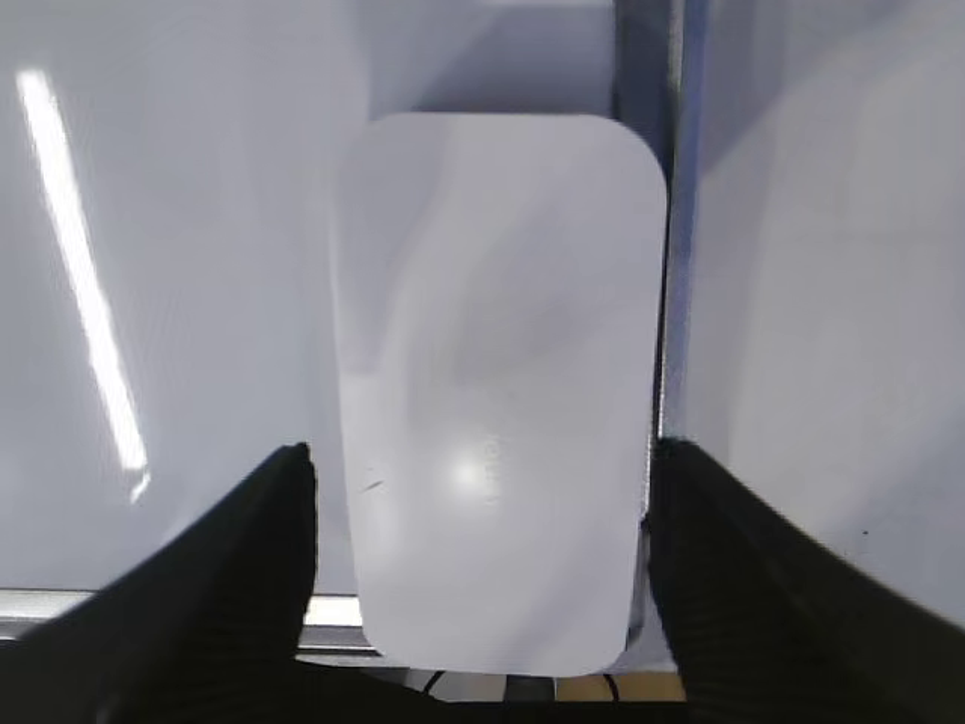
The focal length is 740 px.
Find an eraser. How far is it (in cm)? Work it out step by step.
Location: (498, 379)
Opposite edges: (338, 384), (651, 400)
Apparent span = √((651 - 338)² + (400 - 384)²) = 313 px
Physical span ≈ 6.5 cm
Depth = focal length · physical span / apparent span = 740 · 6.5 / 313 = 15.4 cm
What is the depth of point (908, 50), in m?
0.16
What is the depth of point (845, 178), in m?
0.17
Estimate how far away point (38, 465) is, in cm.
20.8
